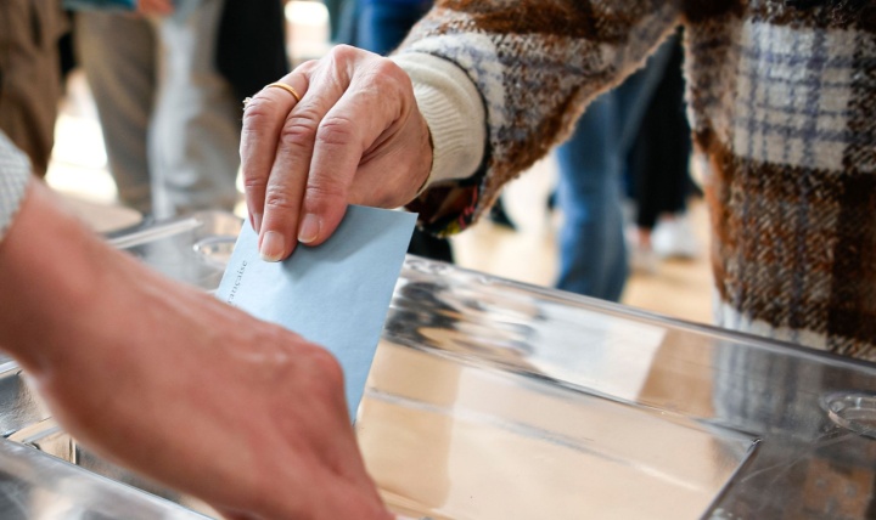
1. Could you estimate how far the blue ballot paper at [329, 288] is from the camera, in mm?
702 millimeters
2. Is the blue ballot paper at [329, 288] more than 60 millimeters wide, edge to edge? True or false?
true
